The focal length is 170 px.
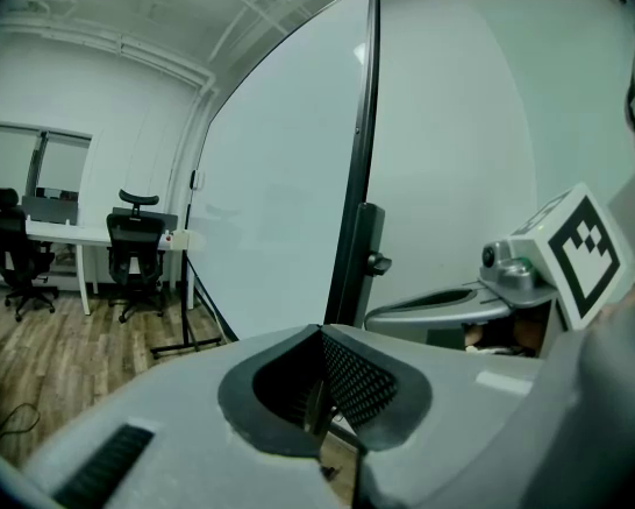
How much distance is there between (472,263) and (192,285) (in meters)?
2.288

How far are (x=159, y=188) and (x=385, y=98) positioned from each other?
2529mm

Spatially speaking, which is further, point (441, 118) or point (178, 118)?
point (178, 118)

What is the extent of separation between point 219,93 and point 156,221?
228.1cm

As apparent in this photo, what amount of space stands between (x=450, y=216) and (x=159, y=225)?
2.009 meters

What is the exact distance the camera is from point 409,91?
0.563m

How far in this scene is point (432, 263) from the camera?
0.565 m

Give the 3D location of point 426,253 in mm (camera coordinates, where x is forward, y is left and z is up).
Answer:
(578, -395, -1)

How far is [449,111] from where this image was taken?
475mm

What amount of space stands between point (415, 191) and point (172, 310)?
240.8 centimetres

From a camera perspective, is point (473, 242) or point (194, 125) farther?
point (194, 125)

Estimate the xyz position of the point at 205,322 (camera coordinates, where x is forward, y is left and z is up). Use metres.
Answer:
(1.615, 1.165, -0.721)

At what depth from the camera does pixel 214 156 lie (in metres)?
0.707

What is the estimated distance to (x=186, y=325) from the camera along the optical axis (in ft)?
3.765

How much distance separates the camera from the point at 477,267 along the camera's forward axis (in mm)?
467

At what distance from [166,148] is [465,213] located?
2.947 metres

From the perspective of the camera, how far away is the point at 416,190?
59.2 centimetres

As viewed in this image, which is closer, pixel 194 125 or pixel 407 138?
pixel 407 138

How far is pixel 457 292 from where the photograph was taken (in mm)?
136

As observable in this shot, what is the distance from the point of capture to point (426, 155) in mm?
559

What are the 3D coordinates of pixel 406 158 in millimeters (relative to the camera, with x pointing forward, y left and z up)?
(608, -365, 385)
